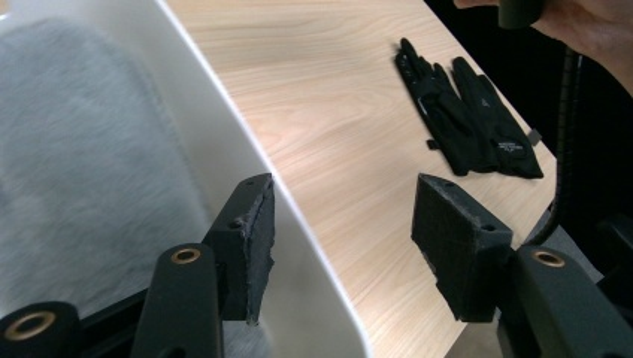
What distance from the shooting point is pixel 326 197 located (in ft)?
0.95

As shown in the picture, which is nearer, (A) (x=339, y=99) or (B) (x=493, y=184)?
(A) (x=339, y=99)

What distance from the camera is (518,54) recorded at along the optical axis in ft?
2.68

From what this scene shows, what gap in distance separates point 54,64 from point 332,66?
0.27 metres

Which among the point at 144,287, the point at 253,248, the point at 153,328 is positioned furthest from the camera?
the point at 144,287

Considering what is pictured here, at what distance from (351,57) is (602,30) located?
259 millimetres

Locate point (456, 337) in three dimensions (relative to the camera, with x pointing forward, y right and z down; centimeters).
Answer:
(28.2, 12.2, 13.9)

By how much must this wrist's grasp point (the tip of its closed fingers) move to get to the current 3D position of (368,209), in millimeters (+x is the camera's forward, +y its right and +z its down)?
(193, 39, 21)

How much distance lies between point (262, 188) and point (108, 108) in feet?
0.43

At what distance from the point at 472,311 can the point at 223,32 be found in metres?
0.34

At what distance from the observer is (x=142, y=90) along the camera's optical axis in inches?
7.66

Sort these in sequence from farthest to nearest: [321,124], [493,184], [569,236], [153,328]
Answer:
[569,236] > [493,184] > [321,124] > [153,328]

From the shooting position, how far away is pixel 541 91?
2.673 feet

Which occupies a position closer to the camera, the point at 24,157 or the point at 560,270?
the point at 560,270

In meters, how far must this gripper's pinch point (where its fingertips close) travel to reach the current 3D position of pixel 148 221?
0.10

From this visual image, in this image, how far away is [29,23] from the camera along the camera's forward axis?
0.18 meters

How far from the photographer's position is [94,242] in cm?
13.9

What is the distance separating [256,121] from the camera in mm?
296

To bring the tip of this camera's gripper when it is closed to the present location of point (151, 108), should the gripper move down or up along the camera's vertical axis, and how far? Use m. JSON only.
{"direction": "up", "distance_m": 0.050}

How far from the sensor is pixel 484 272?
0.238 feet

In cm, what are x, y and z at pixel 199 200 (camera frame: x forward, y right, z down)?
(17.0, -6.2, 1.1)

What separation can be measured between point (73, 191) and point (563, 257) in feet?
0.58

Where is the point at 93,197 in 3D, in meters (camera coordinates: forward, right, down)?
(0.145, -0.101, 0.008)

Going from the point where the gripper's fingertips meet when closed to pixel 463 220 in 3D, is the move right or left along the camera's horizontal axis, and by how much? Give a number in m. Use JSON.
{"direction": "right", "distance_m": 0.025}

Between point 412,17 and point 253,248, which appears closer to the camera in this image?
point 253,248

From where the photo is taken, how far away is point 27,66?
16.7 cm

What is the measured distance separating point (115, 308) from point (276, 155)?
0.756 feet
